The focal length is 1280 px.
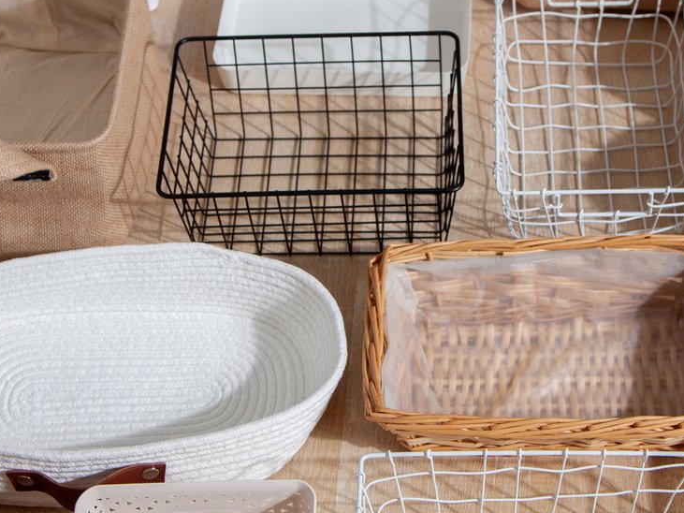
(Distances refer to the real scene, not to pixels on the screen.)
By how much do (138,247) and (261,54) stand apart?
43cm

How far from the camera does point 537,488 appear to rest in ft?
4.84

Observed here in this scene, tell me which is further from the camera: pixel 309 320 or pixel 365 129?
pixel 365 129

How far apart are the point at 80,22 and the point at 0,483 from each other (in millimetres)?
748

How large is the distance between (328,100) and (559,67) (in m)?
0.35

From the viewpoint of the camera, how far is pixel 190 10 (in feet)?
6.55

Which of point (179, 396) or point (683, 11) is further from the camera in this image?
point (683, 11)

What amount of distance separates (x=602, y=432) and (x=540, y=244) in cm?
25

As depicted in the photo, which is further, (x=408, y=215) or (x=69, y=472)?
(x=408, y=215)

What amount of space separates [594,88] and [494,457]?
623 millimetres

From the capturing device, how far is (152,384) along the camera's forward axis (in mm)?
1582

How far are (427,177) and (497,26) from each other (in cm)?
24

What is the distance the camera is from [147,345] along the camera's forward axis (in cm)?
161

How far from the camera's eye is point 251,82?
187cm

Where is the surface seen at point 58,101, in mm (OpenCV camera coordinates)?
(-400, -220, 1853)

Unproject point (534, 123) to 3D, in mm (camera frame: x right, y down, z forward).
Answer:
(277, -192, 1825)

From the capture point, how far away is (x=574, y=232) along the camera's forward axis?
1.69 metres

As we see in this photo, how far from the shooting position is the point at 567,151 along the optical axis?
5.77ft

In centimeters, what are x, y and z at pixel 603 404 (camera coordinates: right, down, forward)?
(31, 18, 152)

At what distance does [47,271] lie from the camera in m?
1.61

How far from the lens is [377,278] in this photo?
1.46 m
